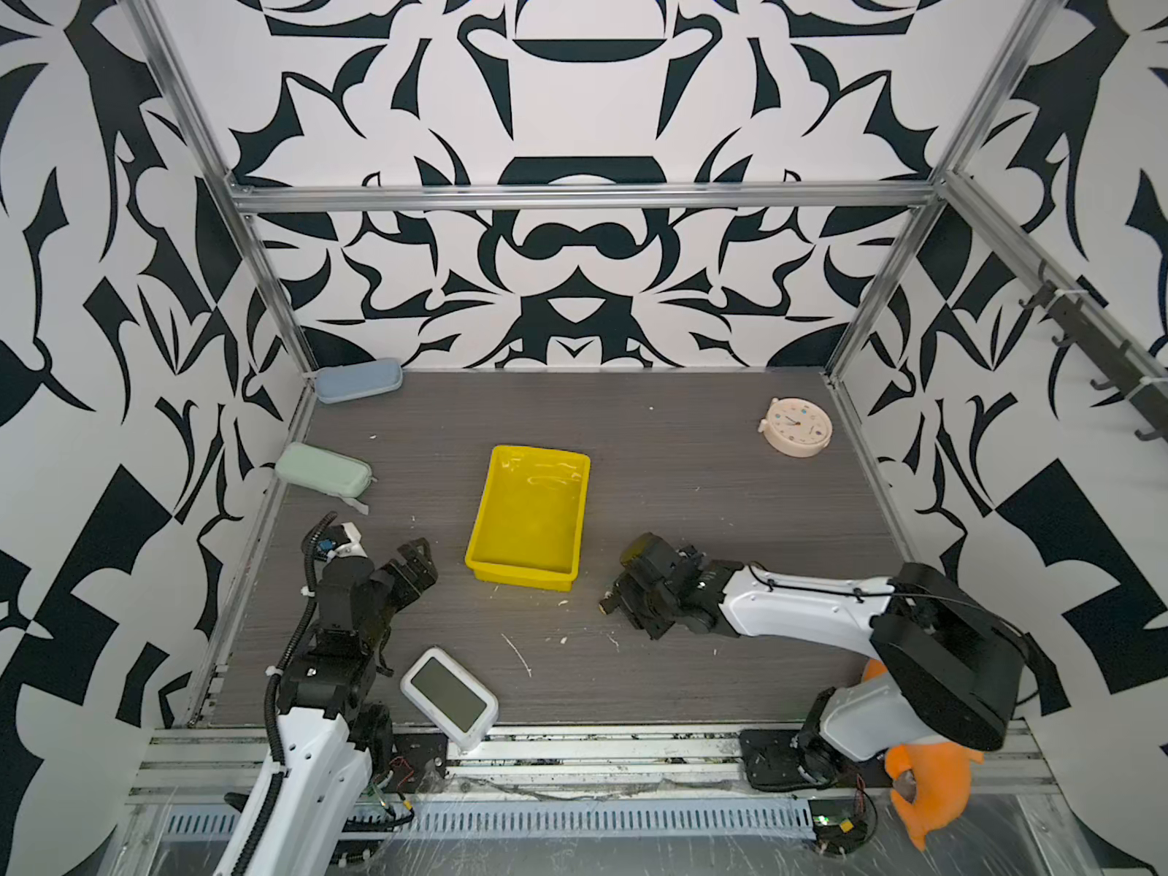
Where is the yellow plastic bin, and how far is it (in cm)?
(528, 527), 97.3 cm
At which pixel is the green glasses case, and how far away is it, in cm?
(306, 465), 104.1 cm
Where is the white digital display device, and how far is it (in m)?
(466, 713), 0.757 m
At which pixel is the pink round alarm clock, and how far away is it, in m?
(794, 428), 1.100 m
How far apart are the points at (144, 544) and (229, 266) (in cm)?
50.6
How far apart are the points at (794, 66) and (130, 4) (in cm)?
91.7
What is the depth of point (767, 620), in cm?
58.6
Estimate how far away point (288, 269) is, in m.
1.075
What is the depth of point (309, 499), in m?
1.034
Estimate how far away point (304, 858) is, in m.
0.530
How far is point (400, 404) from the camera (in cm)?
119.5
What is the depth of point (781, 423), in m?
1.112
